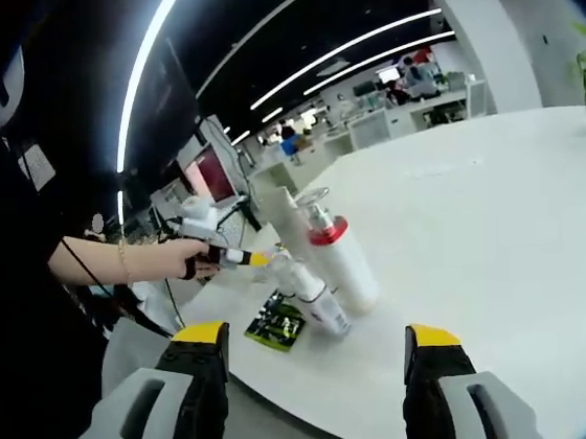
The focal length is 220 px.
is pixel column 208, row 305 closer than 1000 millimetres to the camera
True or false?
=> True.
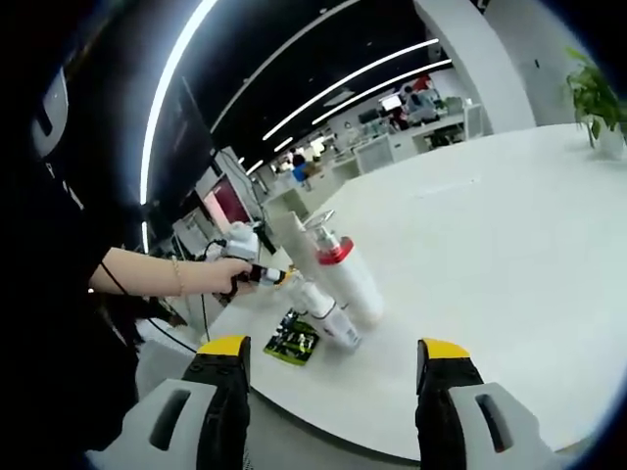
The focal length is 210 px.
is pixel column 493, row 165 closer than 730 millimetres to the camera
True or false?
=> True.
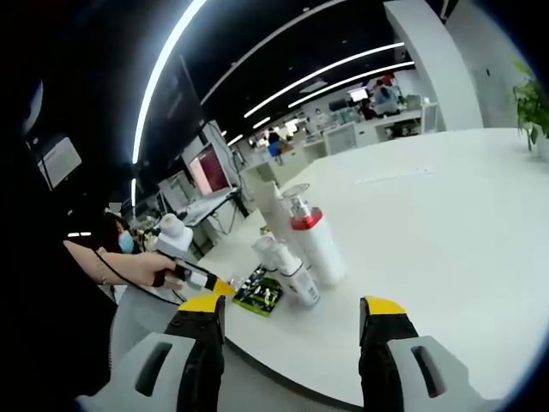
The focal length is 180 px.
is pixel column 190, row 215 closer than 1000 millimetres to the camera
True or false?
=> True.
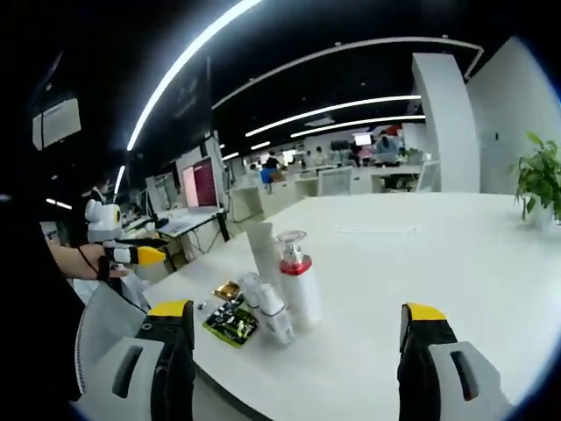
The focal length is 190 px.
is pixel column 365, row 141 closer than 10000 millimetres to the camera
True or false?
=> True.
